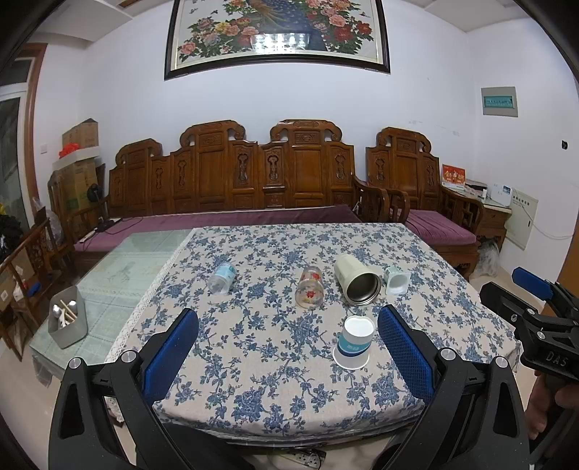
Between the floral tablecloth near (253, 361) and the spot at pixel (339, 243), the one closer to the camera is the floral tablecloth near (253, 361).
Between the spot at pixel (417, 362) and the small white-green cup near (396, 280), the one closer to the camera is the spot at pixel (417, 362).
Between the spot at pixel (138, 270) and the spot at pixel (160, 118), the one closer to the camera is the spot at pixel (138, 270).
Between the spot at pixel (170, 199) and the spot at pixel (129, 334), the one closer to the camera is the spot at pixel (129, 334).
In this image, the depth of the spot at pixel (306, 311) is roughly 19.5 inches.
